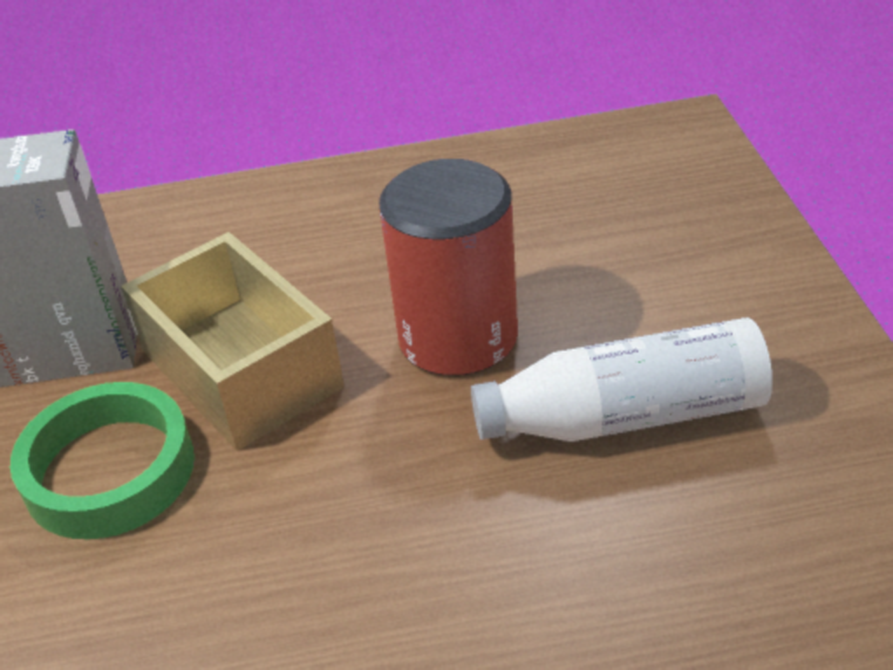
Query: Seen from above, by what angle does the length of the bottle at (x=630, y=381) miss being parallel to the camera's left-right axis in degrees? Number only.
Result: 10
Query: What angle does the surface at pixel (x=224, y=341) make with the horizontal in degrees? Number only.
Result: 0
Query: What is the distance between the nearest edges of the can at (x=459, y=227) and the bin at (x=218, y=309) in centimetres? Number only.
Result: 4
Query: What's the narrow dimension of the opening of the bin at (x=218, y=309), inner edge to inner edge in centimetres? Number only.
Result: 6
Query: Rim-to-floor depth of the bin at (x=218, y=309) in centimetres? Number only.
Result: 5
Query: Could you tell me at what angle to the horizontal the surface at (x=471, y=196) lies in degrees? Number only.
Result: 0
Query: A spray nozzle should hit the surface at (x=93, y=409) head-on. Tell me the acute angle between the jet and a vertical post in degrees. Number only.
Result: 90
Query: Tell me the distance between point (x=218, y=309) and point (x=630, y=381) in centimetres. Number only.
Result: 28
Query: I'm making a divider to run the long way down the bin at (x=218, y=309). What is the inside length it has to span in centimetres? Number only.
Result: 10
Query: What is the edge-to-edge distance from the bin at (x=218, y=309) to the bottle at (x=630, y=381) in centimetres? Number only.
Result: 8
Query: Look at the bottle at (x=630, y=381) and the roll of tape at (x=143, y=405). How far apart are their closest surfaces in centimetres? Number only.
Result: 16
